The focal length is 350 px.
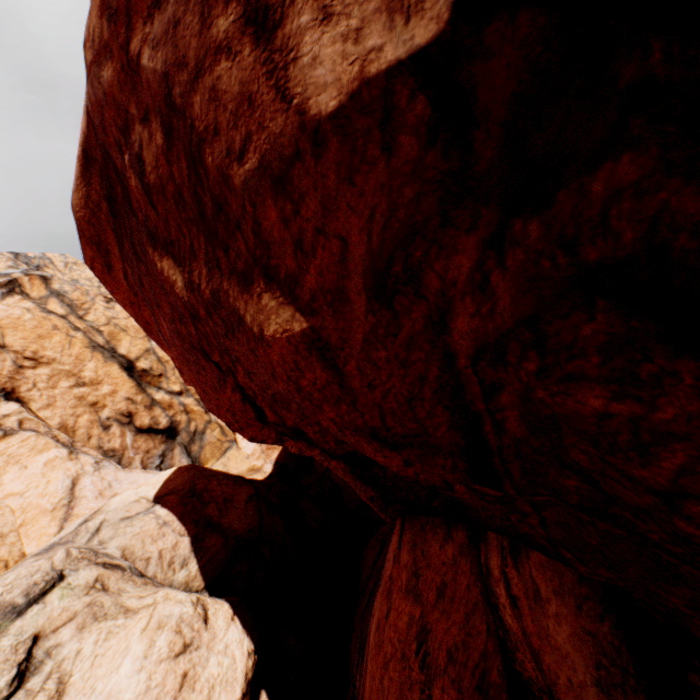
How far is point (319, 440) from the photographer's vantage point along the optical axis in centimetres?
620

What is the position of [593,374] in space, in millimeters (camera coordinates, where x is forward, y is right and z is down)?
(2109, 1467, 148)

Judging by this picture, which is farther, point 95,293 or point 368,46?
point 95,293

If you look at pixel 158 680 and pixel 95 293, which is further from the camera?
pixel 95 293

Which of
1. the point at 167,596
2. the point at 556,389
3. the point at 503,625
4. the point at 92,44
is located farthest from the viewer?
the point at 167,596

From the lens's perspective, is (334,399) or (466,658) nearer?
(334,399)

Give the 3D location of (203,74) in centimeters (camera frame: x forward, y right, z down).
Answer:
(325, -136, -255)

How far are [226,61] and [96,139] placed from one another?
4.06 meters

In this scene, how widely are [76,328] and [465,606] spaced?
25680 mm

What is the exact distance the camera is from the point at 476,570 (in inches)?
246

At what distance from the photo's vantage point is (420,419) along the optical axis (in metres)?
3.50

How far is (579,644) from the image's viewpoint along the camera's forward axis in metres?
4.44

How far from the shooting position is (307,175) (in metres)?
2.78

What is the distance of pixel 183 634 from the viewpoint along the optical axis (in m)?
7.27

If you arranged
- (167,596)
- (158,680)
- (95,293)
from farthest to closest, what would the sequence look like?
(95,293)
(167,596)
(158,680)

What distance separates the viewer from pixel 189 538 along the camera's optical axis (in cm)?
1018

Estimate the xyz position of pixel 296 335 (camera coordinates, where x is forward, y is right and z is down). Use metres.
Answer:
(3.44, -0.52, -0.14)

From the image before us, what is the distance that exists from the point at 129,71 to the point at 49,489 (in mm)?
16363

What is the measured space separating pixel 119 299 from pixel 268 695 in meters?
10.6

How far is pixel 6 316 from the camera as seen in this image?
19359mm

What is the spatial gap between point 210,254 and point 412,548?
7153mm

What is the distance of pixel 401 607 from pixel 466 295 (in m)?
7.27

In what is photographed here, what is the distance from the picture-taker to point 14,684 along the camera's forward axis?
5945mm
